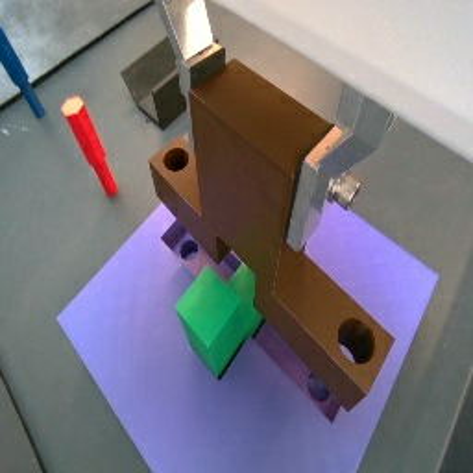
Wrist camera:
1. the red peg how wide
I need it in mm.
18 mm
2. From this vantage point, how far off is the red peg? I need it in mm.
285 mm
